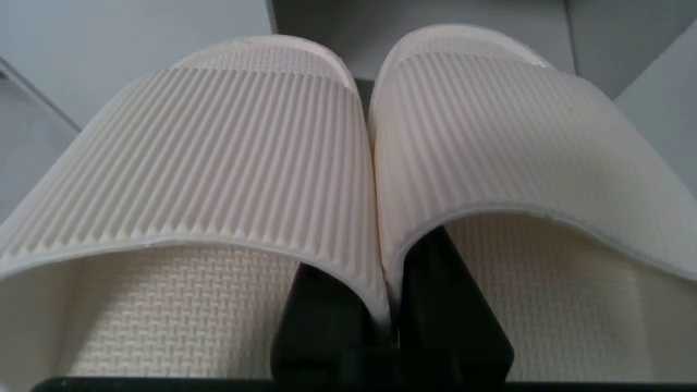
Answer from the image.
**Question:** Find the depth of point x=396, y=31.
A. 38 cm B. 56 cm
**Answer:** A

